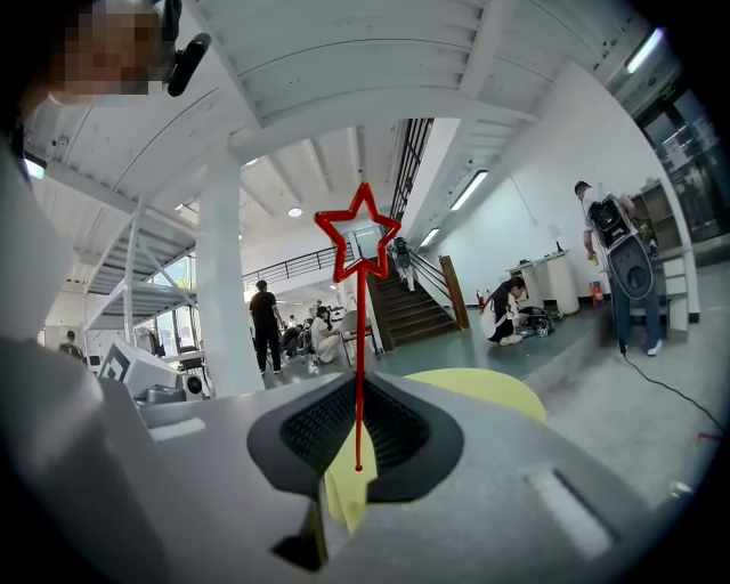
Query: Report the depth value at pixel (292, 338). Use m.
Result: 3.792
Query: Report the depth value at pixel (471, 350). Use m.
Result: 1.667
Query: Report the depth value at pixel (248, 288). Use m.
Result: 6.642
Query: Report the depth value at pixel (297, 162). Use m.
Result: 4.886
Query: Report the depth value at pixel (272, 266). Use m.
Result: 6.776
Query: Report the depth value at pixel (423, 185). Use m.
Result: 2.469
